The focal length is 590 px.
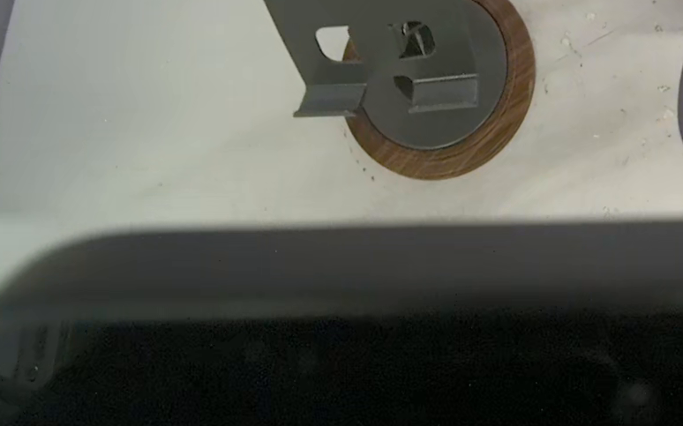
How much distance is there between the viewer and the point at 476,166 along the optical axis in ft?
0.87

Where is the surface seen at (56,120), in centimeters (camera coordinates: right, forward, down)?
(-14.2, 37.3, -5.0)

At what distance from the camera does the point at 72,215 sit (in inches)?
14.19

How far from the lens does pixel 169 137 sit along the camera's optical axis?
1.118ft

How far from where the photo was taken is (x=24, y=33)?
391mm

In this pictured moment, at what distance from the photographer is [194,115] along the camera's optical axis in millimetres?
336

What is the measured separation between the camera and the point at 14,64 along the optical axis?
0.39 metres

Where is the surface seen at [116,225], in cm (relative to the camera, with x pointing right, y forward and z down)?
(-10.4, 34.8, 0.2)

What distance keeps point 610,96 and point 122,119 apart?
25.1 centimetres

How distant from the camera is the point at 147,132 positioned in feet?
1.14

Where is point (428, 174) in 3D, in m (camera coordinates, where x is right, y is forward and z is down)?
(0.040, 0.273, -0.016)

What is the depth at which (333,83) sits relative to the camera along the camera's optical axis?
0.754 feet

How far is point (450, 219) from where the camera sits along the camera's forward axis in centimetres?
27.0

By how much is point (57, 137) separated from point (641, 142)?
0.988ft

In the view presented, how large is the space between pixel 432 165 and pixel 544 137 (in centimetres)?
5.2
